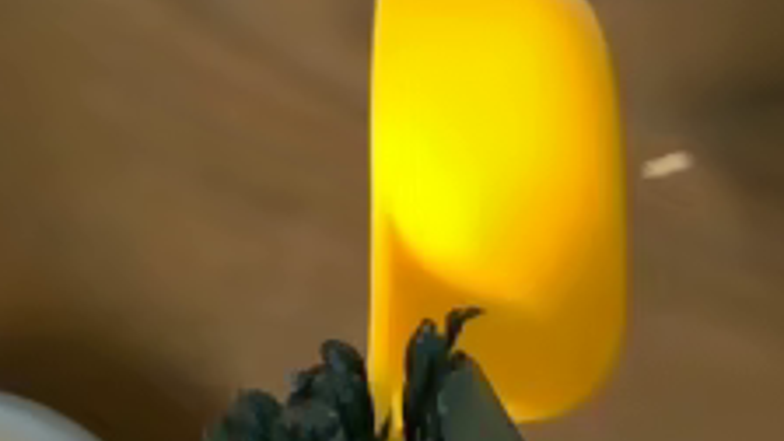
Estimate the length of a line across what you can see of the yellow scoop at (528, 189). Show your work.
Physical span ≈ 2.9 cm
Edge pixels: (371, 187), (619, 191)
Span in the image = sqrt((619 - 371)^2 + (191 - 187)^2) = 248 px
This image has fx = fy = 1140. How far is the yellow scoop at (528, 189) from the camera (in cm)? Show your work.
Depth = focal length * physical span / span in the image = 1140 * 2.9 / 248 = 13.3 cm
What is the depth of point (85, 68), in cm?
37.6
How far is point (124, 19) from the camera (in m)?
0.383
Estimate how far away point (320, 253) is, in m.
0.332
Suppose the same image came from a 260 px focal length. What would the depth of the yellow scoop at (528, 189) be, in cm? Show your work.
Depth = focal length * physical span / span in the image = 260 * 2.9 / 248 = 3.0 cm
